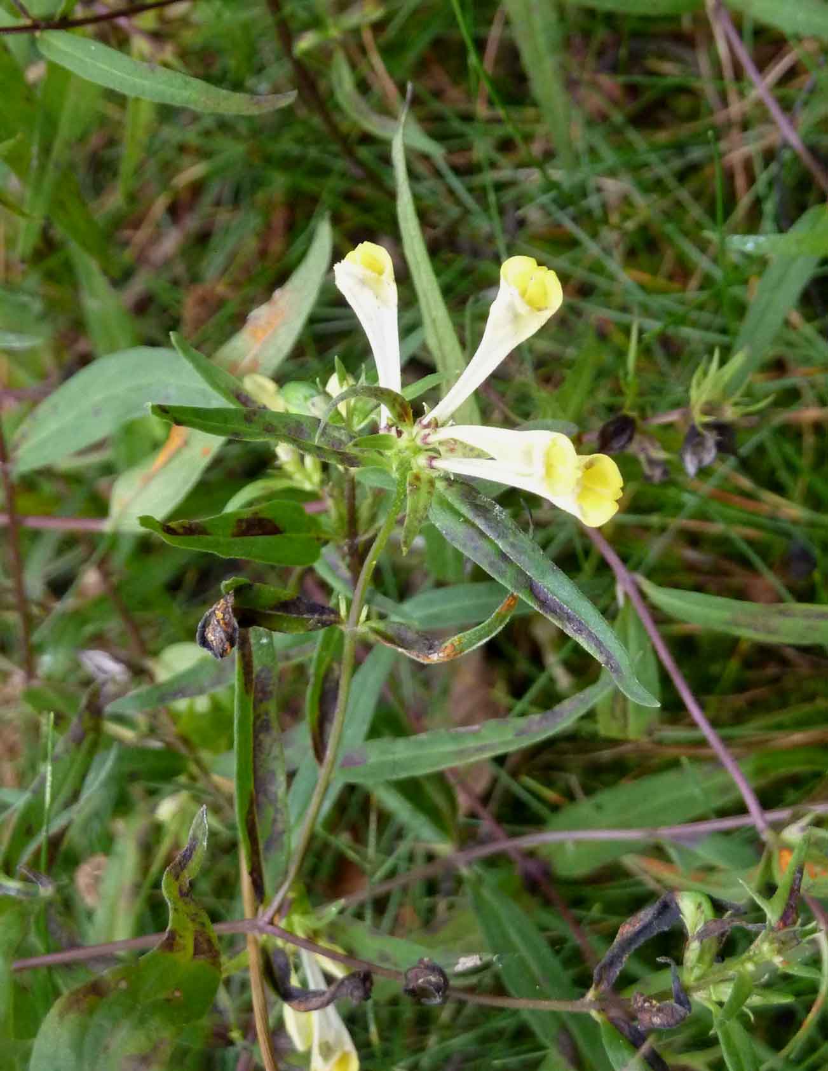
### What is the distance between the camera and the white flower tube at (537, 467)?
Maybe 12.0 centimetres.

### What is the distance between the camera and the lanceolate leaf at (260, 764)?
Maybe 14.7 centimetres.

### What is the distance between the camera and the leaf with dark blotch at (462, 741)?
Maybe 15.5 centimetres.

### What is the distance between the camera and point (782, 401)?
Maybe 20.4 centimetres.

